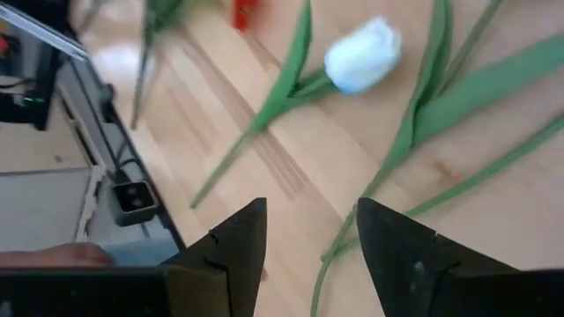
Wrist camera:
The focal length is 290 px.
Question: Say how the jaws should travel, in their own frame, to arrive at the white tulip seen at 361,54. Tell me briefly.
Answer: 0.030 meters to the right, 0.055 meters up and 0.065 meters forward.

